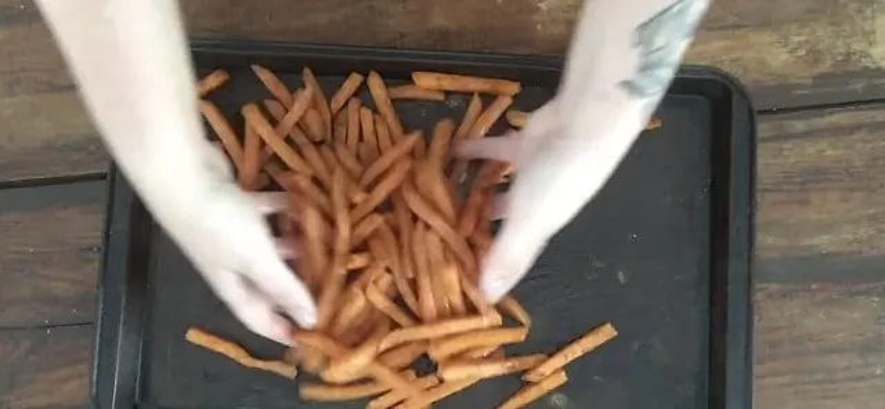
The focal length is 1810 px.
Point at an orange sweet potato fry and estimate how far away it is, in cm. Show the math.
Location: (465, 83)
Opposite edges: (412, 78), (519, 89)
Span in pixels = sqrt((519 - 412)^2 + (89 - 78)^2) = 108 px
Real span ≈ 7.3 cm
Depth = focal length * real span / span in pixels = 1810 * 7.3 / 108 = 122.3 cm
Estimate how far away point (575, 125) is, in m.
0.905
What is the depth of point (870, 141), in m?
1.310
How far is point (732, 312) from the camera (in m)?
1.216
